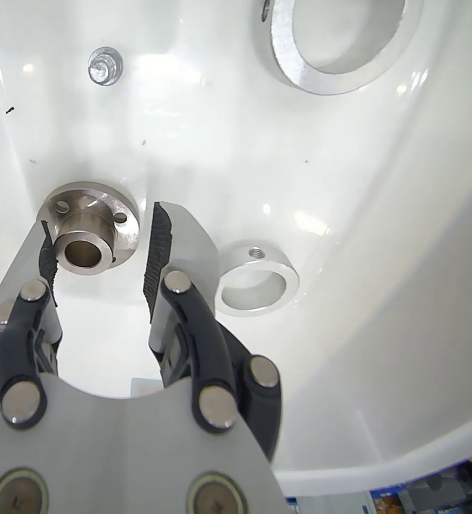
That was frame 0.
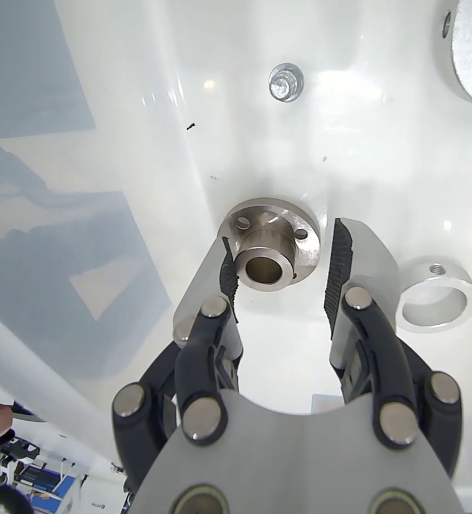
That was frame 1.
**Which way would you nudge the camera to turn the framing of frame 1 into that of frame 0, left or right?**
Right.

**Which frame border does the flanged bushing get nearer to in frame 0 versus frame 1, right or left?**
Left.

